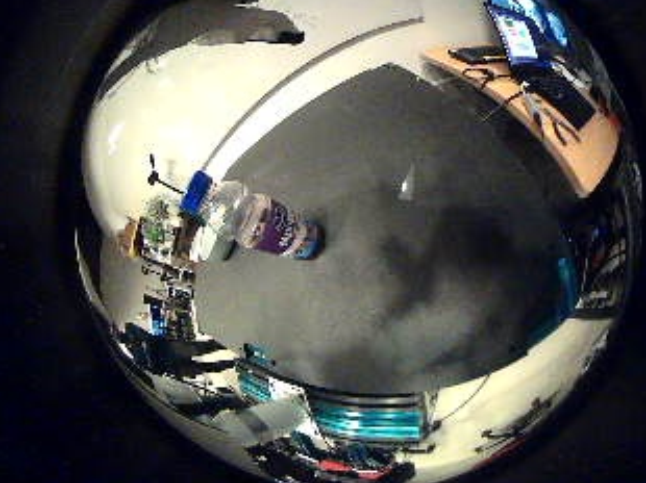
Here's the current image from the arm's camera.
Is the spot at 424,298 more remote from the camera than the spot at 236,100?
no
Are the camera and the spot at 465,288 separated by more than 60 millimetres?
yes
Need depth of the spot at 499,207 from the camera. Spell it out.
one hundred eighteen millimetres
